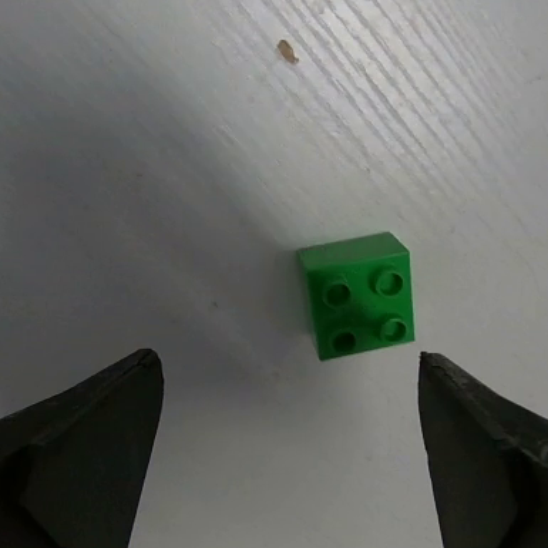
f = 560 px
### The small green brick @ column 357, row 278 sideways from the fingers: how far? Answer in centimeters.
right: 2.0 cm

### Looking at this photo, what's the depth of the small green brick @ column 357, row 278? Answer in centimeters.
16.6 cm

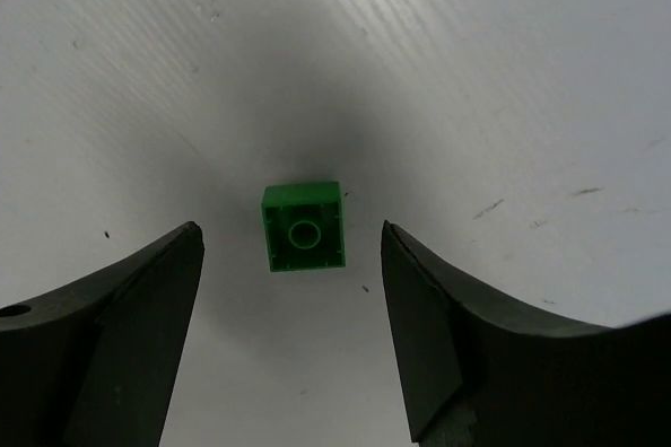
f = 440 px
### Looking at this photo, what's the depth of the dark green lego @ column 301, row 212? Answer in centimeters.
18.1 cm

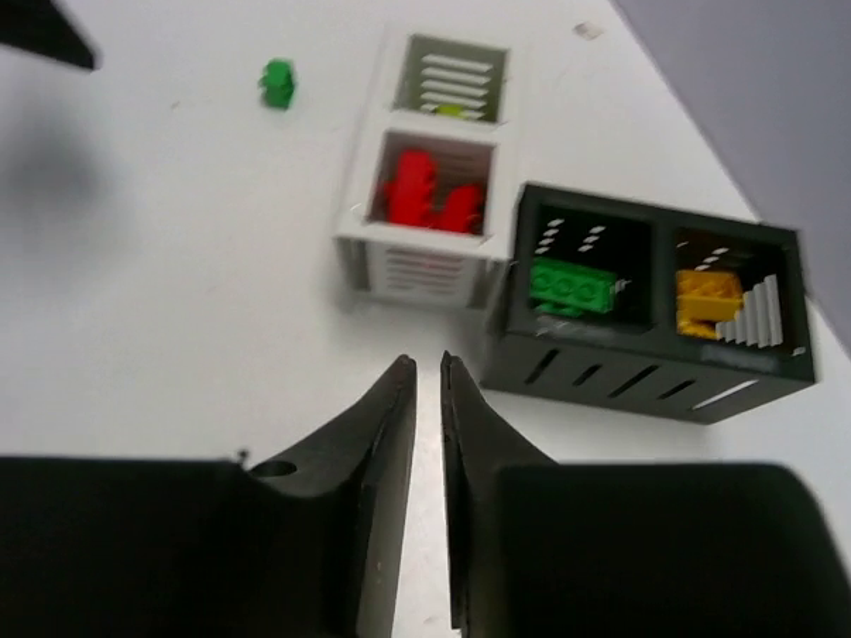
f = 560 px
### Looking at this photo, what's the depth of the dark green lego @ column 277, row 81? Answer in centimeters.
50.2 cm

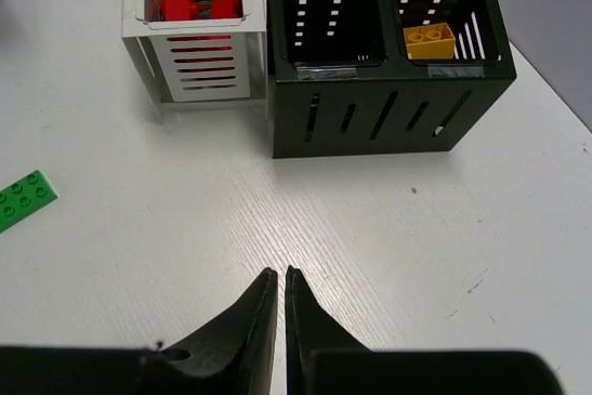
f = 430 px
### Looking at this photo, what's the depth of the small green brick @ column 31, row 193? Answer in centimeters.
39.3 cm

